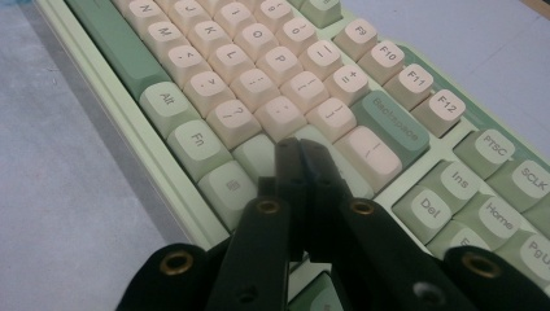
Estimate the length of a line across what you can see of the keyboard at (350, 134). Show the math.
Physical size ≈ 20.5 cm
Endpoints: (103, 103), (543, 159)
Apparent size = √((543 − 103)² + (159 − 103)²) = 444 px
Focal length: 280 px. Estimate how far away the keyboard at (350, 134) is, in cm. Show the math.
Depth = focal length × physical size / apparent size = 280 × 20.5 / 444 = 12.9 cm
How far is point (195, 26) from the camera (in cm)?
13.8
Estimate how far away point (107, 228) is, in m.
0.115
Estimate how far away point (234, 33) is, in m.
0.143
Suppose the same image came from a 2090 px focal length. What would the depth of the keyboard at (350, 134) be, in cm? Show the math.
Depth = focal length × physical size / apparent size = 2090 × 20.5 / 444 = 96.5 cm
